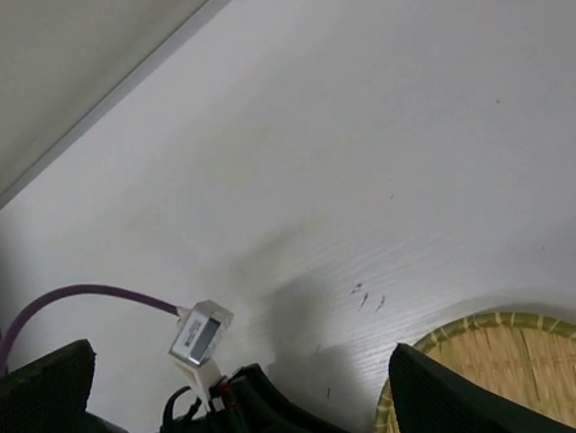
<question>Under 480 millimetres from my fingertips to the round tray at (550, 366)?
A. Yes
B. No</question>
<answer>A. Yes</answer>
